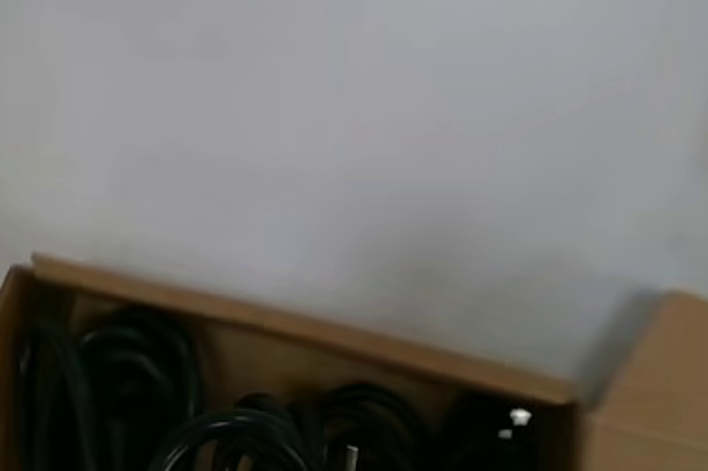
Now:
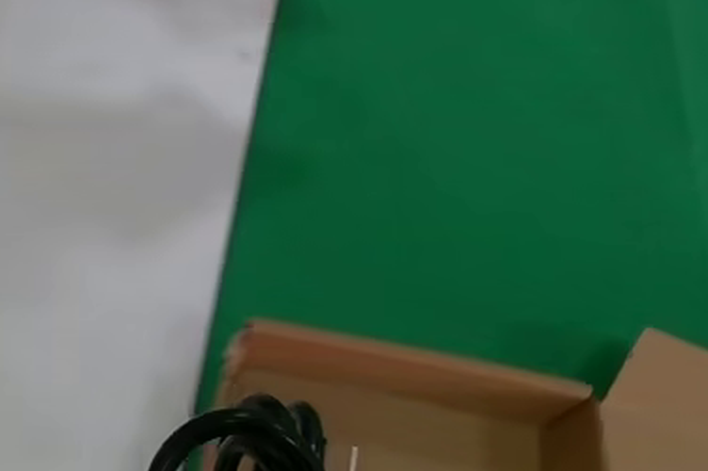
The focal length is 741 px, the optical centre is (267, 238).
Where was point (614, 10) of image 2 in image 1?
out of view
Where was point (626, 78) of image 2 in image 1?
out of view
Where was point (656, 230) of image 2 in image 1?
out of view
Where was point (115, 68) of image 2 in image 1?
out of view
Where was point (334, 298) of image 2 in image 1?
out of view
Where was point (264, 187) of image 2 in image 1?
out of view
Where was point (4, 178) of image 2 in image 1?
out of view
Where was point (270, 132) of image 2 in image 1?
out of view
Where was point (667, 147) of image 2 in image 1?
out of view
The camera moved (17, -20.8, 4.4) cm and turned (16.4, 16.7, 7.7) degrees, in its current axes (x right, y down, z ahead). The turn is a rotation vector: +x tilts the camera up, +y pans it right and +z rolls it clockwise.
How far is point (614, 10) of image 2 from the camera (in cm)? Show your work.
Match in image 1: out of view, so can't triangulate
Depth by eye ≈ 55.7 cm
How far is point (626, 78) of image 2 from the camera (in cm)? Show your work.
Match in image 1: out of view, so can't triangulate
Depth by eye ≈ 52.8 cm
